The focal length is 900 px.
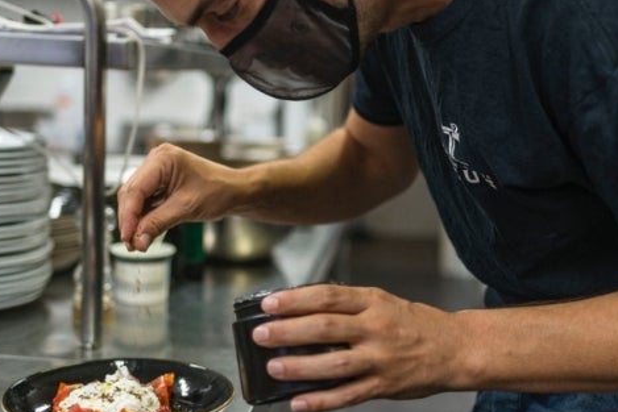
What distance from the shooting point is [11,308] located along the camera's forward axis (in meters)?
1.62

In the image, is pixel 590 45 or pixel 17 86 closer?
pixel 590 45

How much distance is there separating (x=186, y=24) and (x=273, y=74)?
0.42ft

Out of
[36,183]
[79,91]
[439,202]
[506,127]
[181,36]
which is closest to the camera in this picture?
[506,127]

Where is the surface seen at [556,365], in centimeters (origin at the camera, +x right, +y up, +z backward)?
(24, -15, -87)

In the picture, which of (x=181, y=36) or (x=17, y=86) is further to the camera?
(x=17, y=86)

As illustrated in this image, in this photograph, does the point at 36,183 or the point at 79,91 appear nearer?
the point at 36,183

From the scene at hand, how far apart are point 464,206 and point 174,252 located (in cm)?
75

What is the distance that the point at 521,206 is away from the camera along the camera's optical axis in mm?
1056

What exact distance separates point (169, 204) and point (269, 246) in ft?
2.96

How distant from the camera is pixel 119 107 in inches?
205

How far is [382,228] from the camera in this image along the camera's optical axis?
703 cm

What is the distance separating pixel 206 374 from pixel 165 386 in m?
0.05

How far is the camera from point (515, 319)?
879mm

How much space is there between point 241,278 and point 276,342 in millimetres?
1201

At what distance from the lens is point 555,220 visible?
1050mm

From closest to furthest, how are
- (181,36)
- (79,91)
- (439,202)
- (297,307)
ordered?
(297,307)
(439,202)
(181,36)
(79,91)

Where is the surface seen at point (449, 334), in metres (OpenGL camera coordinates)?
(0.13, -0.12, -0.86)

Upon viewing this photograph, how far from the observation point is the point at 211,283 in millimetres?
1955

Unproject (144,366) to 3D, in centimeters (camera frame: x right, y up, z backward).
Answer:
(-22, -21, -119)

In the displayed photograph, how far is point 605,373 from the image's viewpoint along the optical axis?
877mm

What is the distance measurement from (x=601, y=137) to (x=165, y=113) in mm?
4577

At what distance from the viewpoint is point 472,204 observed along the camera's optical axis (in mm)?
1159
